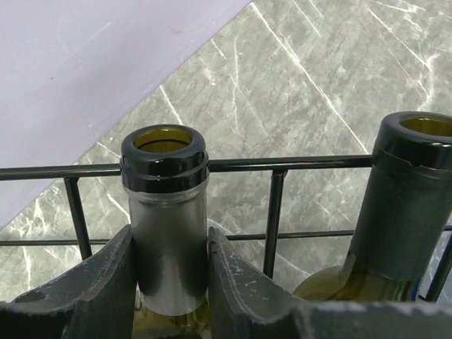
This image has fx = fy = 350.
**Tell me whether the wine bottle at x=427, y=143 sits left of the fingers. Answer yes or no.**
no

